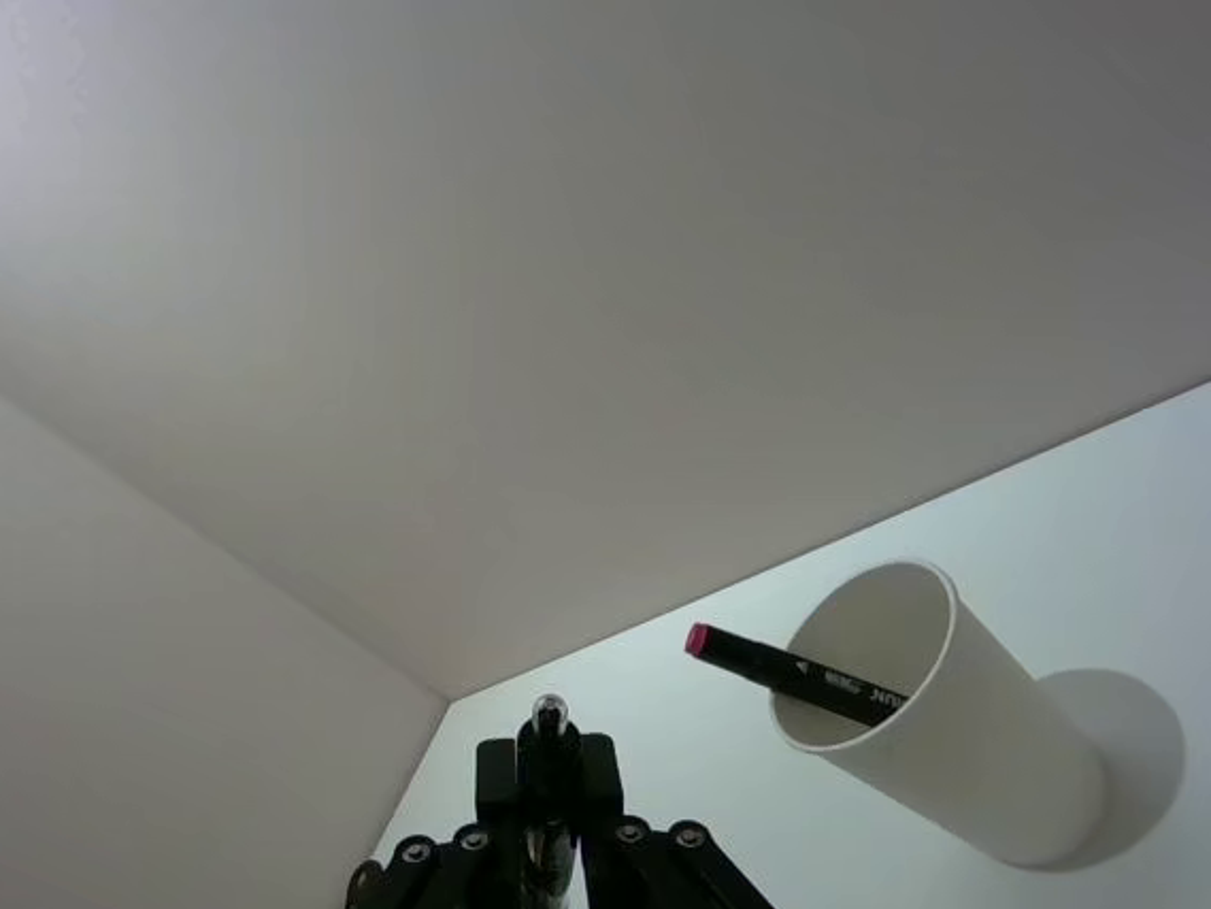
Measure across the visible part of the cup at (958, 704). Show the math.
Actual span ≈ 7.1 cm
Opposite edges: (902, 806), (995, 639)
Span in pixels = √((995 − 902)² + (806 − 639)²) = 191 px
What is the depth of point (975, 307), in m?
0.433
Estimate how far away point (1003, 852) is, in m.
0.332
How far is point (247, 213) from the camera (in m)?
0.585
